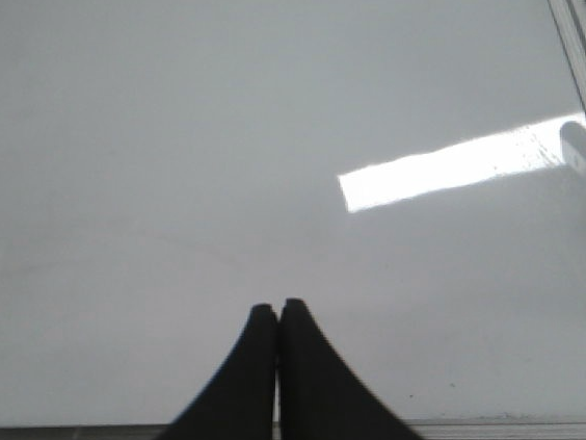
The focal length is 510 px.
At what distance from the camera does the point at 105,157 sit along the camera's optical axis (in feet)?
1.367

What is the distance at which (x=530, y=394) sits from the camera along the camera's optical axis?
0.869 feet

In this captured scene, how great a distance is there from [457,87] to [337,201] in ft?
0.352

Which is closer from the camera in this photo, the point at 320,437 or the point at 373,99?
the point at 320,437

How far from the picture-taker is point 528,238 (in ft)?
0.951

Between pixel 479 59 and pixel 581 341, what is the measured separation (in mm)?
180

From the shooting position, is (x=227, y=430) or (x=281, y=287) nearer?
(x=227, y=430)

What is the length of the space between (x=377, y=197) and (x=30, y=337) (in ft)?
0.905

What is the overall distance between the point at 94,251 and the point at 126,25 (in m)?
0.211

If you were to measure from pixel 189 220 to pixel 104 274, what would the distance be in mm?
77

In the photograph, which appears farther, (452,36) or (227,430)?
(452,36)

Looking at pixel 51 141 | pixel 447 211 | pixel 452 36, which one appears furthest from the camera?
pixel 51 141

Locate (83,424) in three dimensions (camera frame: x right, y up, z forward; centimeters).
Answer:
(-13.8, -13.5, 34.1)

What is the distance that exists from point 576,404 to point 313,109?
0.772 feet

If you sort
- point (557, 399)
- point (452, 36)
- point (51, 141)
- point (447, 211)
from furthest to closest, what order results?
1. point (51, 141)
2. point (452, 36)
3. point (447, 211)
4. point (557, 399)

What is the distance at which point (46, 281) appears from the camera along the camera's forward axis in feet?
1.298

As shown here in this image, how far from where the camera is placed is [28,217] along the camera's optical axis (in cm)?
42.4

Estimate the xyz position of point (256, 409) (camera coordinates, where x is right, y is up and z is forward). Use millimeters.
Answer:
(-5, -27, 74)

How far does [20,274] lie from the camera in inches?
16.02

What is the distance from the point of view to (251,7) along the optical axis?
0.412 m

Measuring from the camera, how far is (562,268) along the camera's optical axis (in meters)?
0.279

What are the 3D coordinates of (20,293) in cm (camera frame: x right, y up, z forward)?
(-21.4, -5.8, 40.0)

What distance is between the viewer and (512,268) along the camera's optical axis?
288 millimetres
